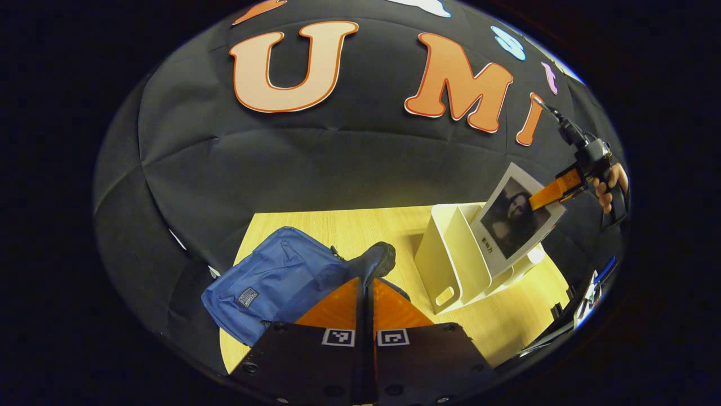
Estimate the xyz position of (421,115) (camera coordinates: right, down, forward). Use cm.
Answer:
(16.3, -27.1, 40.0)

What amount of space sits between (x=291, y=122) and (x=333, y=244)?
1.323ft

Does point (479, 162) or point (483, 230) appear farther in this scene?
point (479, 162)

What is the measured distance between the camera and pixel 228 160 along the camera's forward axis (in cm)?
42.0

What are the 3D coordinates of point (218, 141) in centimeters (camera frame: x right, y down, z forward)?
(-40.2, -21.1, 36.5)

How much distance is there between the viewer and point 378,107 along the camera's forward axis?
0.380 meters

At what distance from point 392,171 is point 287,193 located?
348 mm

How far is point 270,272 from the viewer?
0.311 metres

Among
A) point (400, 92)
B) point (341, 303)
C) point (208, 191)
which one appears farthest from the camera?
point (208, 191)

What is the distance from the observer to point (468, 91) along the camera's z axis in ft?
1.070

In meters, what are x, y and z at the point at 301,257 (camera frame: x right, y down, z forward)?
(-0.124, 0.125, 0.361)

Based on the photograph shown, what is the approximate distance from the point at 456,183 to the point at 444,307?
500 millimetres

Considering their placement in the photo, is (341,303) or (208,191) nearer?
(341,303)

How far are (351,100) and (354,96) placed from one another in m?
0.013

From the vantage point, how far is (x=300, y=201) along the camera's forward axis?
0.589 meters

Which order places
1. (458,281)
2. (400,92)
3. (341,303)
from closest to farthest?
1. (341,303)
2. (458,281)
3. (400,92)

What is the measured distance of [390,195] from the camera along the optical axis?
619 mm

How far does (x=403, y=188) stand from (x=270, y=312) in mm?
552

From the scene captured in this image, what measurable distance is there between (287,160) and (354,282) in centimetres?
45.0

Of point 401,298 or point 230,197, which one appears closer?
point 401,298

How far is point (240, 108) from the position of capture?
32.3cm

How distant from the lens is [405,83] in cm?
32.5

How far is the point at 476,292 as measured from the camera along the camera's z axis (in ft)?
0.962
